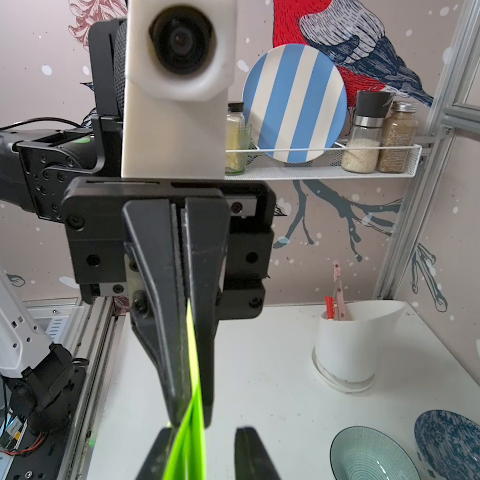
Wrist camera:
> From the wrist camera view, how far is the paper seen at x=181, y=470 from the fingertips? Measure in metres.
0.027 meters
